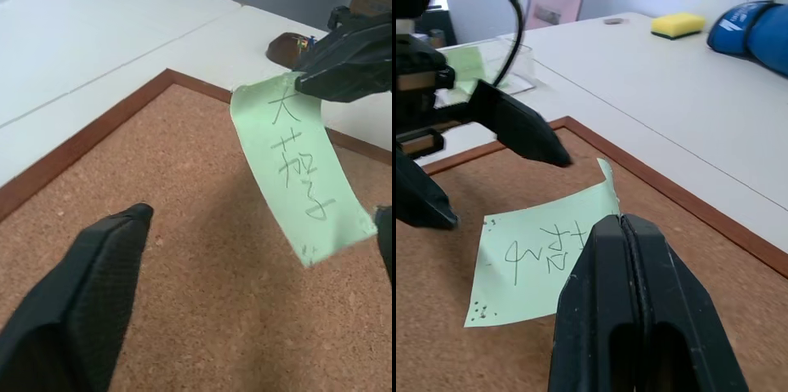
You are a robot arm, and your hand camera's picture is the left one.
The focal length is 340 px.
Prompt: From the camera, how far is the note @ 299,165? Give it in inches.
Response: about 5.3 inches

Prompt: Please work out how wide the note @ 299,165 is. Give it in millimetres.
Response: about 35 millimetres

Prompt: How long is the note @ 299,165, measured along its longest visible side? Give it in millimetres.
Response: about 76 millimetres

